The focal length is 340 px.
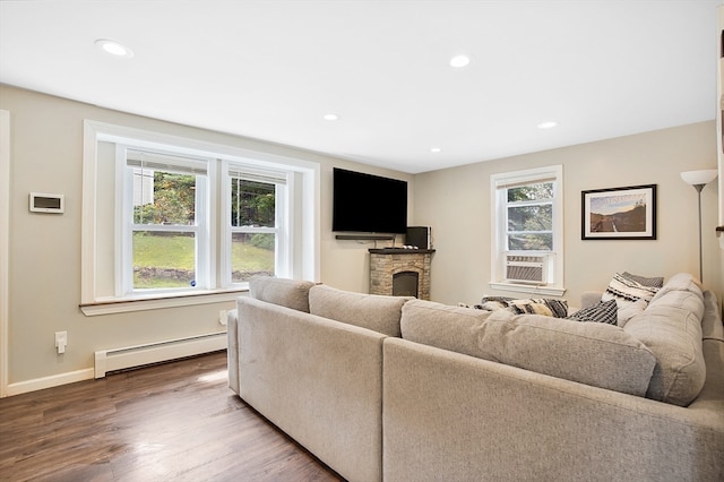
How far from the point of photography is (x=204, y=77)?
7.98 feet

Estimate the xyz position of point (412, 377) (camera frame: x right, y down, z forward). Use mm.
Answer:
(199, 539, 1350)

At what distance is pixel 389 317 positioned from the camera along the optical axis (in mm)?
1599

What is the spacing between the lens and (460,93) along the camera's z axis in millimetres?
2688

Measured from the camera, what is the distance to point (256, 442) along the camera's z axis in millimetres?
1994

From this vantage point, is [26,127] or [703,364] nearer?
[703,364]

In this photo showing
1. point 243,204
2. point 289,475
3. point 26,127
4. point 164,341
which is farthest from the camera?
point 243,204

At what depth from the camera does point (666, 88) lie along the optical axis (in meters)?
2.59

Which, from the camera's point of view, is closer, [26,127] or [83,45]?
[83,45]

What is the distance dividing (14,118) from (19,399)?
6.97 ft

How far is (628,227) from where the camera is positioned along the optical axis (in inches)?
146

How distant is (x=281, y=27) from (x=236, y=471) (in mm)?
2362

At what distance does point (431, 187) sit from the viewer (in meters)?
5.60

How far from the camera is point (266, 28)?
189 centimetres

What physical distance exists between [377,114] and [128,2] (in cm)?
196

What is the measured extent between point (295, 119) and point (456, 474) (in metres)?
3.04

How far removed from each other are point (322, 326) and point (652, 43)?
2488 millimetres

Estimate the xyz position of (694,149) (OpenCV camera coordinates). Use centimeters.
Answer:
(325, -89, 335)

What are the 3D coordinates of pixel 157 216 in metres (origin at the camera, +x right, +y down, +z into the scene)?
(-2.14, -0.25, 3.57)

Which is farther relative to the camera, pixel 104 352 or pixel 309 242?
pixel 309 242

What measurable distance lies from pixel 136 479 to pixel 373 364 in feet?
4.41

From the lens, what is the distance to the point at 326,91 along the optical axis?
8.73 ft

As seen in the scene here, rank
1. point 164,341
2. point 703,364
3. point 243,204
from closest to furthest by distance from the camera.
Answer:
point 703,364
point 164,341
point 243,204
